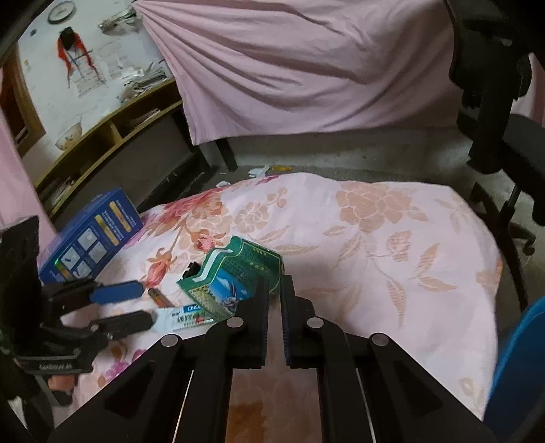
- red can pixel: no red can in this image
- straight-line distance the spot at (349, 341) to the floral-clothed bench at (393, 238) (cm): 9.0
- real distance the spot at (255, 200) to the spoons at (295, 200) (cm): not found
